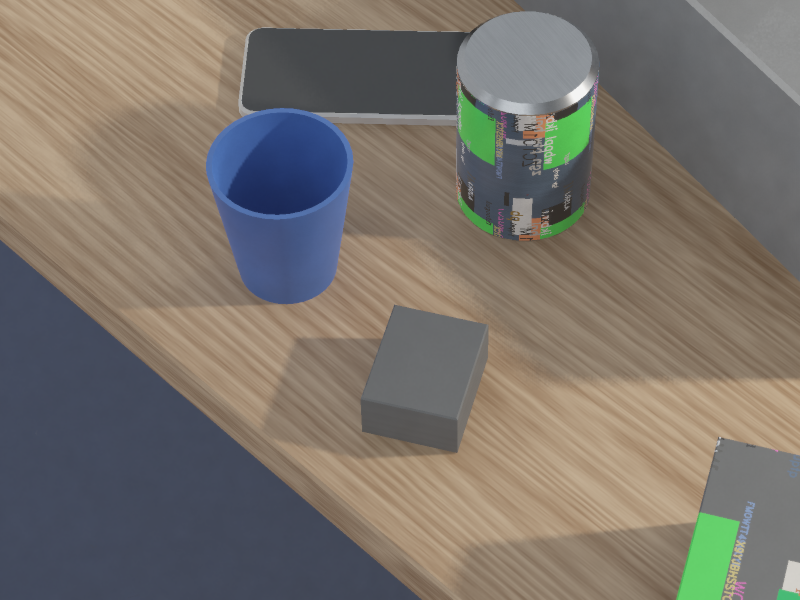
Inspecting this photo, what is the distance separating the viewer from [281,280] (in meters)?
1.25

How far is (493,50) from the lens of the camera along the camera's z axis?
123.4cm

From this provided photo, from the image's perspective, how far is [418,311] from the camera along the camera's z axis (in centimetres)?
123.1

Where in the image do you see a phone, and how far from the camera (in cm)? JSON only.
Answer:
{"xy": [353, 74], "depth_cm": 136.5}

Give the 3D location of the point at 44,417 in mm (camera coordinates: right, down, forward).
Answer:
(-326, 108, 2182)

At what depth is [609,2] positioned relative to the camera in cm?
131.2

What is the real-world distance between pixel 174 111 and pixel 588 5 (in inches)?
9.57

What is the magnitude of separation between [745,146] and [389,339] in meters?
0.22

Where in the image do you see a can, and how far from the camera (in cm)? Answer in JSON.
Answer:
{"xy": [525, 125], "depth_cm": 121.8}

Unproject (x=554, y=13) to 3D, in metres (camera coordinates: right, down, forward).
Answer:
(0.089, -0.166, 1.375)

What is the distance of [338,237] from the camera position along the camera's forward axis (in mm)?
1250

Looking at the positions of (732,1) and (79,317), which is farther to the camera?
(79,317)

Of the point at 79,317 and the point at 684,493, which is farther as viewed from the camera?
the point at 79,317

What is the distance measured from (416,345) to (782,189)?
211 mm

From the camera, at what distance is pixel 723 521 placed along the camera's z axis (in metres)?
1.10

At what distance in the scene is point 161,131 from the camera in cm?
135.1

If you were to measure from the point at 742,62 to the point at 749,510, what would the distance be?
0.824 feet

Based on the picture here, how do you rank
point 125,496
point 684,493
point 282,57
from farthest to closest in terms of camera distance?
point 125,496, point 282,57, point 684,493

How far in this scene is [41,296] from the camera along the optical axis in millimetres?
2269
